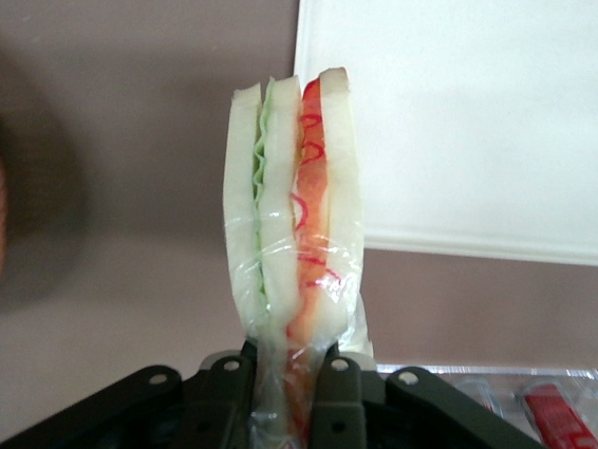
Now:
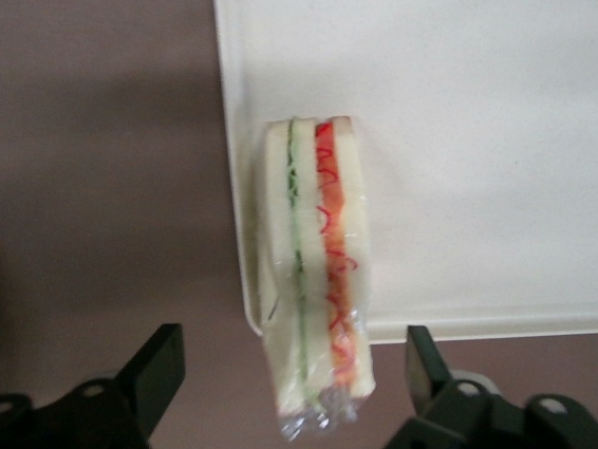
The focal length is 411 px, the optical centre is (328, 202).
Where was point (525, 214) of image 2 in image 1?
[512, 160]
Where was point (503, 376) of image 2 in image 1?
[476, 296]
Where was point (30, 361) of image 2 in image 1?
[100, 235]
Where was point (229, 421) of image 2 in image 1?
hidden
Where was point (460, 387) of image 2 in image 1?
on the gripper
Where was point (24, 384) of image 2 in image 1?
[93, 253]
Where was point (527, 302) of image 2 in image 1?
[504, 234]
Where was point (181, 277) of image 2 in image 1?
hidden
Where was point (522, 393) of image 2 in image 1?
[489, 313]
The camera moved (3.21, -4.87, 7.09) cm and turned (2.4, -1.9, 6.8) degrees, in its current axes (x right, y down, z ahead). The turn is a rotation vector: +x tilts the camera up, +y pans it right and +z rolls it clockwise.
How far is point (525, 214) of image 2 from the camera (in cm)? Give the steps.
Same point in image 1: (512, 160)
Lens distortion: small
Without the rotation = (512, 160) rotated by (-2.4, 1.9, -6.8) degrees = (522, 154)
Parallax in y = 154 − 214 = -60 px
Pixels from centre = 154 − 202 = -48 px
Depth = (focal length × move down − pixels from centre × move ahead) ÷ parallax = (411 × (-4.87) − (-48) × 7.09) ÷ (-60) = (-2001.57 − (-340.32)) ÷ (-60) = -1661.25 ÷ (-60) = 27.7 cm
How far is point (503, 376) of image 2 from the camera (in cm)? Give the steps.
Same point in image 1: (476, 296)
Lens distortion: small
Without the rotation = (476, 296) rotated by (-2.4, 1.9, -6.8) degrees = (505, 296)
Parallax in y = 296 − 376 = -80 px
Pixels from centre = 296 − 202 = 94 px
Depth = (focal length × move down − pixels from centre × move ahead) ÷ parallax = (411 × (-4.87) − 94 × 7.09) ÷ (-80) = (-2001.57 − 666.46) ÷ (-80) = -2668.03 ÷ (-80) = 33.4 cm
